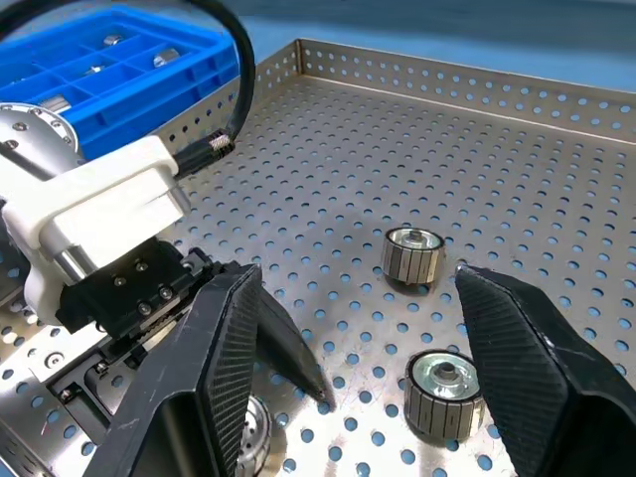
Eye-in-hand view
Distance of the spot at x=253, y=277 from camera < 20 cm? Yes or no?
yes
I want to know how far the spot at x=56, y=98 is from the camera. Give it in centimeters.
36.7 cm.
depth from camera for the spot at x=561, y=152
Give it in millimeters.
Somewhere near 310 mm.
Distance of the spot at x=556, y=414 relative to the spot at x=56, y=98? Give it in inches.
Straight line: 17.5 in.
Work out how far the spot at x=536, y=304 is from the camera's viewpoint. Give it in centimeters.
7.5 cm or so.
